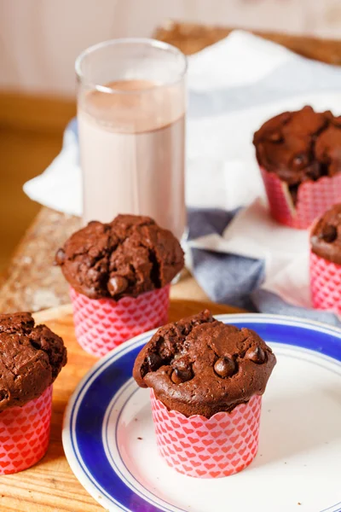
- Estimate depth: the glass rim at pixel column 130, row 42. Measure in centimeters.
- 83.1 centimeters.
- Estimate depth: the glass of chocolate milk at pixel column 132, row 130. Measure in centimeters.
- 77.2 centimeters.
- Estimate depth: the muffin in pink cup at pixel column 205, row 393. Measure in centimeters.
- 61.3 centimeters.
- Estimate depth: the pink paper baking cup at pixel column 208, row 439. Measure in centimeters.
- 63.2 centimeters.
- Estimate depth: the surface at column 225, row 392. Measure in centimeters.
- 61.3 centimeters.
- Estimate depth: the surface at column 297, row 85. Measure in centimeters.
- 100.4 centimeters.
